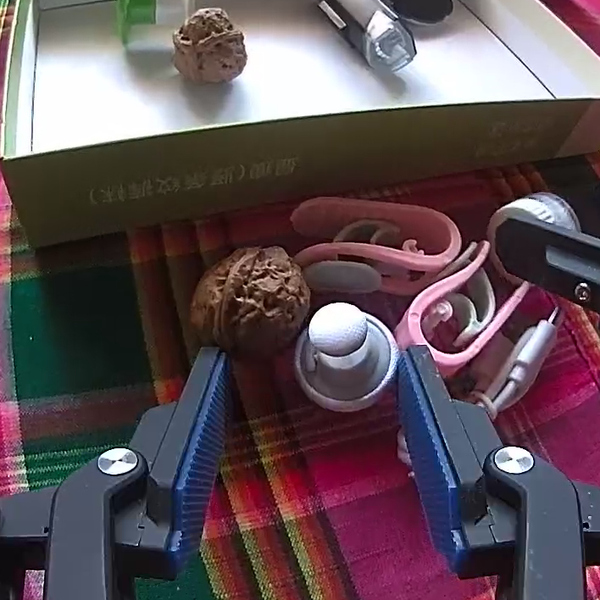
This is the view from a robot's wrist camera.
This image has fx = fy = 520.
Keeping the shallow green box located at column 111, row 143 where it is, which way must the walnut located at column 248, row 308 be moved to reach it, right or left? left
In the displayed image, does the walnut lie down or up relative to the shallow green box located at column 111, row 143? down
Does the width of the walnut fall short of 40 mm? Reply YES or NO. YES
